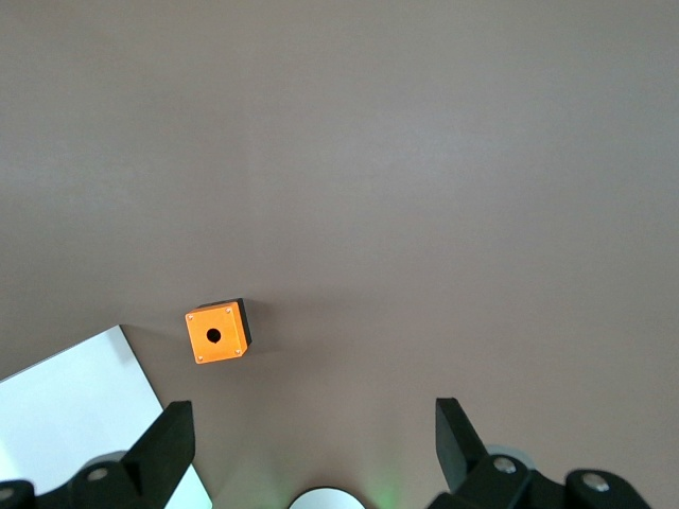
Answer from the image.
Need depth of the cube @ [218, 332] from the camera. Approximately 610 mm.
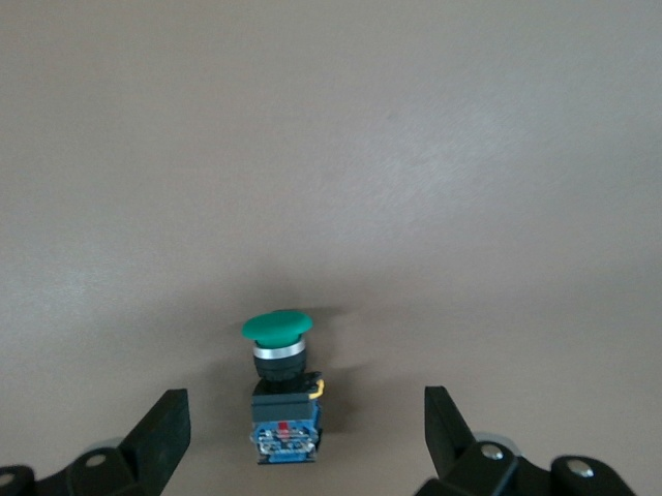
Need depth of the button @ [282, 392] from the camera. Approximately 214 mm.
